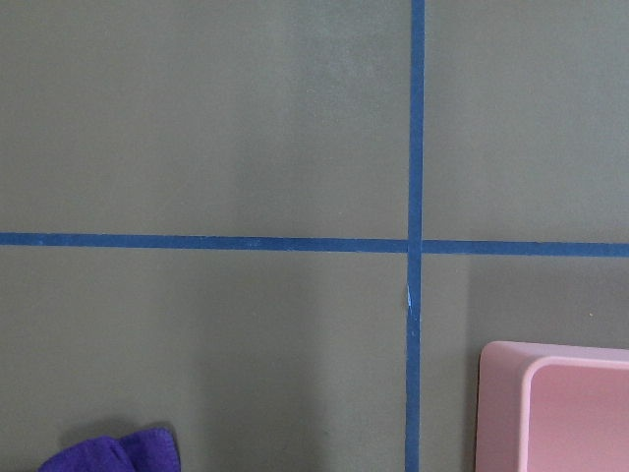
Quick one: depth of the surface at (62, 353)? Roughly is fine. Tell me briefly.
Maybe 348 millimetres.

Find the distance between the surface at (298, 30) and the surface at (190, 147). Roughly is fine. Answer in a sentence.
It comes to 122 millimetres.

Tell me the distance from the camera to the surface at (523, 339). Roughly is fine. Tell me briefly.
About 328 millimetres.

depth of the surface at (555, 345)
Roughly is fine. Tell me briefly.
Depth: 322 millimetres.

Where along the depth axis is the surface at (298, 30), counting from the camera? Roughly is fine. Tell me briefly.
Depth: 350 millimetres.

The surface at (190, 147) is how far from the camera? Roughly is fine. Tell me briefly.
Approximately 350 millimetres.

